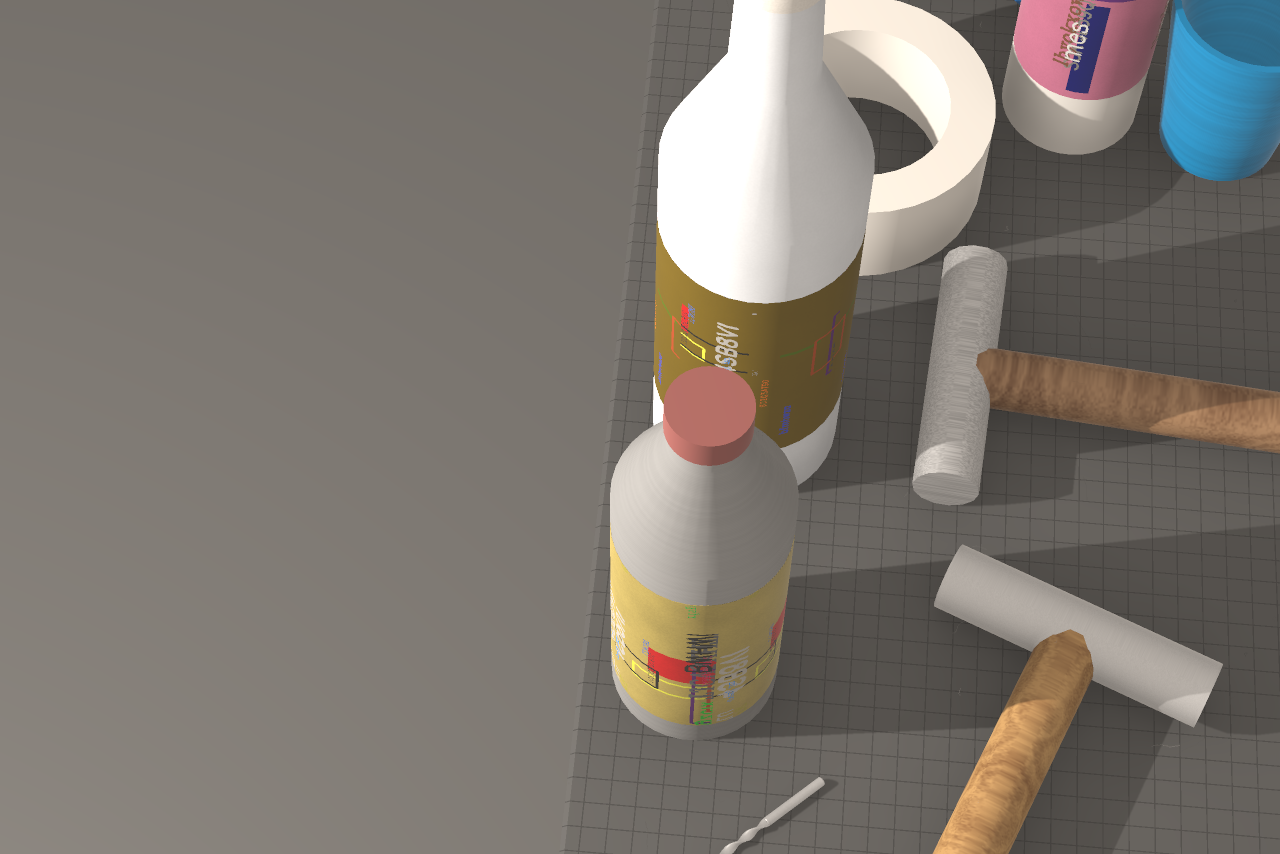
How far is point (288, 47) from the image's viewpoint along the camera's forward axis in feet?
6.956

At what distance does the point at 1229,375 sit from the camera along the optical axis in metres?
1.062

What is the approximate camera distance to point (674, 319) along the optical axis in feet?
3.088

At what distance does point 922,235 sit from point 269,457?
954 mm

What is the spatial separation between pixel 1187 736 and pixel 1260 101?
10.49 inches

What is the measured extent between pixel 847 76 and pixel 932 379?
16.0cm

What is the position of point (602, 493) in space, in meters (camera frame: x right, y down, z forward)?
(-0.015, 0.027, 1.033)

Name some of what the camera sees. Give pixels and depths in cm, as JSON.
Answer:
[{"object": "bottle", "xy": [700, 560], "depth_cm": 85.2}]

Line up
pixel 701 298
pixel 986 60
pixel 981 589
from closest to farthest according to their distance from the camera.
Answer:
pixel 701 298
pixel 981 589
pixel 986 60

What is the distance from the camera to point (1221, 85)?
1.043 metres

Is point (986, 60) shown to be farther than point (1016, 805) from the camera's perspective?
Yes

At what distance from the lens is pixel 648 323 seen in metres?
1.073

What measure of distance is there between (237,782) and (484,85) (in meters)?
0.636

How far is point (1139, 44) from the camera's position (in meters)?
1.056

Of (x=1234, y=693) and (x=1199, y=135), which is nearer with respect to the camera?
(x=1234, y=693)

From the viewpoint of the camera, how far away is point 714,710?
0.956 metres

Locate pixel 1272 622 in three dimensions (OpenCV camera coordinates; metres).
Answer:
(0.251, 0.078, 1.006)

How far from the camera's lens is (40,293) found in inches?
78.71
